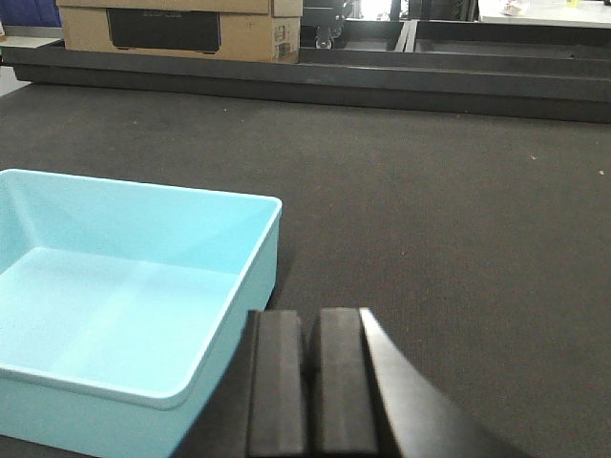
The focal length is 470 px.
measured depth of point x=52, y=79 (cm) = 108
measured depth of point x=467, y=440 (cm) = 7
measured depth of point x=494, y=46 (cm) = 174
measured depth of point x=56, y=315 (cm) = 47
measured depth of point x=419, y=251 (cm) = 56
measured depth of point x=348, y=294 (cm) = 50
